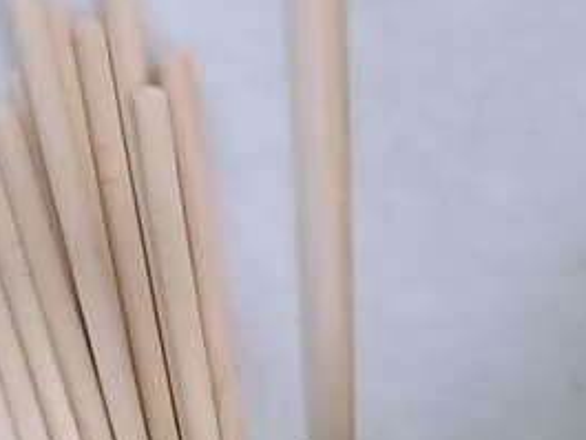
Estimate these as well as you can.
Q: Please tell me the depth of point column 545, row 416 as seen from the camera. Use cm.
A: About 18.3 cm
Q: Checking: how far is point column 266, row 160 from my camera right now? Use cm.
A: About 18.2 cm
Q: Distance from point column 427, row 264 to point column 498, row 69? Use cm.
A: About 3.7 cm
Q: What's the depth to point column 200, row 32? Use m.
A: About 0.179 m
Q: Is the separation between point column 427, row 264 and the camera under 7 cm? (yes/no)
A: No
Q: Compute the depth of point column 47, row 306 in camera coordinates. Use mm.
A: About 194 mm
